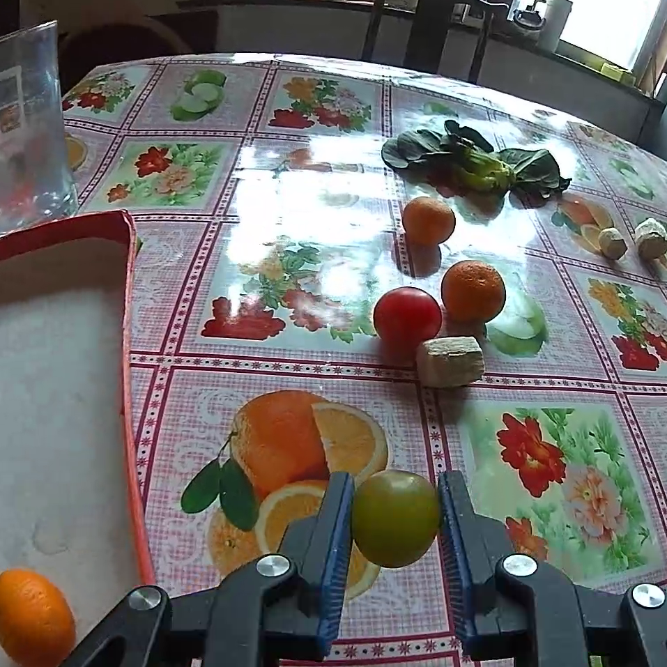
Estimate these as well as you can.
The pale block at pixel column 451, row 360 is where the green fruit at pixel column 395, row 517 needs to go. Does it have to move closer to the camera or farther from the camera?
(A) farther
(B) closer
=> A
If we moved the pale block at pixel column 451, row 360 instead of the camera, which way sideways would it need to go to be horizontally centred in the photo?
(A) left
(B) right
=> A
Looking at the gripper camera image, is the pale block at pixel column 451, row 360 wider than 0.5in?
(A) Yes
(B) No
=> A
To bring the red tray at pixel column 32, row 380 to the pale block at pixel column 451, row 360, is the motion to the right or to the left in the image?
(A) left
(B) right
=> B
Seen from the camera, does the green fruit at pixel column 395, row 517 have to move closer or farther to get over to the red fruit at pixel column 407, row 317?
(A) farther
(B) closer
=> A
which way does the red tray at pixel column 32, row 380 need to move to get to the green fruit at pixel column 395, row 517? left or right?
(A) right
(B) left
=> A
